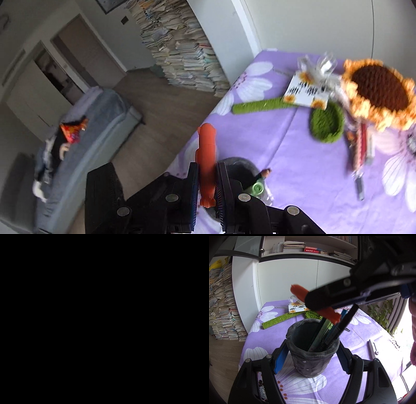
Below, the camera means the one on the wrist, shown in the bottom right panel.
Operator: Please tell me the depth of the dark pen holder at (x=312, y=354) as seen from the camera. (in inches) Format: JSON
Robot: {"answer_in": 3.1}
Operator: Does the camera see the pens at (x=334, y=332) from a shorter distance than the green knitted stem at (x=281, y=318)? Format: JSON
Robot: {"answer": true}
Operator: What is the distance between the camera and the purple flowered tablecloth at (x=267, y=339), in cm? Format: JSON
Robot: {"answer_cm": 20.6}
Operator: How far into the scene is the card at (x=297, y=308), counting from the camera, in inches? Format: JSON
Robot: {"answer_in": 12.6}
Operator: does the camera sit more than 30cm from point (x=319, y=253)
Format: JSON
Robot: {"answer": true}
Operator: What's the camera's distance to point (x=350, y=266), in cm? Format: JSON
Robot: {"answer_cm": 66.8}
